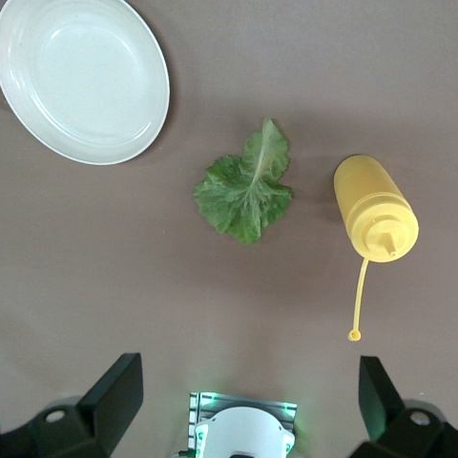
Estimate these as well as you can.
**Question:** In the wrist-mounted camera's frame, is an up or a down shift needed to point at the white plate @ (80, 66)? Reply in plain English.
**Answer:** Up.

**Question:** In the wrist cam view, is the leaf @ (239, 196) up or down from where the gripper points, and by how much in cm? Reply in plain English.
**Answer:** Just 6.7cm up.

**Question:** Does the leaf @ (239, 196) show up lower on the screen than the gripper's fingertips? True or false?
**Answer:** False.

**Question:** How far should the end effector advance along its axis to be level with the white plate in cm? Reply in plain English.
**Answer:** Roughly 29.6cm ahead of the tips.

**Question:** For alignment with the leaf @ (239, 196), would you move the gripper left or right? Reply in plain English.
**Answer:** Left for the leaf @ (239, 196).

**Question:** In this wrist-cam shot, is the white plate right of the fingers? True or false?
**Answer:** False.

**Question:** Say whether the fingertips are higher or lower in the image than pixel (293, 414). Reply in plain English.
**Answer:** The fingertips are higher in the image.

